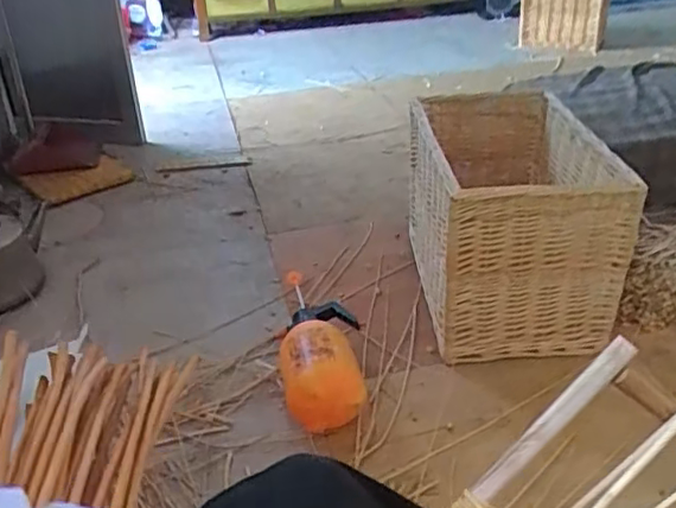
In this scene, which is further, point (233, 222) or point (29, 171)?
point (29, 171)

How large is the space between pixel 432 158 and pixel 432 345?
38.1 centimetres

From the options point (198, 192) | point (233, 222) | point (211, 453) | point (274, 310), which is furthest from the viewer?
point (198, 192)

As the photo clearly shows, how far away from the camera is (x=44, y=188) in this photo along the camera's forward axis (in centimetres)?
217.2

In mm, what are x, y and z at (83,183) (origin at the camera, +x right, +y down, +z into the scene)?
(-816, -226, 2149)

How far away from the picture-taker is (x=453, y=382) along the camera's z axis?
1257 mm

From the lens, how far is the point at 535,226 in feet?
3.90

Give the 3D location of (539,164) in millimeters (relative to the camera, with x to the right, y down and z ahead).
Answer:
(529, -236, 1762)

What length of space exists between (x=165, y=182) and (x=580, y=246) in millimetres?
1399

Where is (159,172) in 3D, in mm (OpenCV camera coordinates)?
(-574, -261, 2154)

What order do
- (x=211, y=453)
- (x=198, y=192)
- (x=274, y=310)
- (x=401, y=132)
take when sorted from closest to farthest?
(x=211, y=453) < (x=274, y=310) < (x=198, y=192) < (x=401, y=132)

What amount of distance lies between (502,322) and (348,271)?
1.599ft

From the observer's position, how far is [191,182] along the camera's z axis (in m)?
2.14

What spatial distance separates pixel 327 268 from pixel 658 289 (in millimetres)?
781

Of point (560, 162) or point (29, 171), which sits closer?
point (560, 162)

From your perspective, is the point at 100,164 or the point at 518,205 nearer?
the point at 518,205

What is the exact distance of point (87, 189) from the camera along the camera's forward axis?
2184mm

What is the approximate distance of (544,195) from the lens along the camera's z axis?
3.874 feet

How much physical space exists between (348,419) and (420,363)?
9.24 inches

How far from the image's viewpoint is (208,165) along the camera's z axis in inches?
85.34

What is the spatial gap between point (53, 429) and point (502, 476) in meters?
0.40

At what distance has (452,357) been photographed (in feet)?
4.34

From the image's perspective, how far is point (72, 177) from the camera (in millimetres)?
2153
